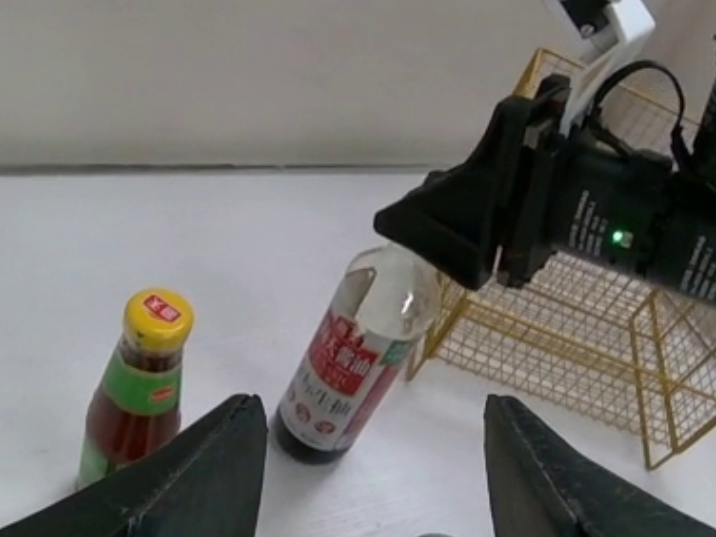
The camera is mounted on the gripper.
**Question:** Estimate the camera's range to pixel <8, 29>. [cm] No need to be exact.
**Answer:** 60 cm

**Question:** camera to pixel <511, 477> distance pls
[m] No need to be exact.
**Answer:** 0.11 m

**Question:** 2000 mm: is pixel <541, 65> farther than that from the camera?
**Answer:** Nope

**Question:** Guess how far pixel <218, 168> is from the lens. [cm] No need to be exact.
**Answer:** 74 cm

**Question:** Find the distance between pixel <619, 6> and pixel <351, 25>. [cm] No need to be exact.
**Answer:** 45 cm

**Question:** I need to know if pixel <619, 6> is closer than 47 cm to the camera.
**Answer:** Yep

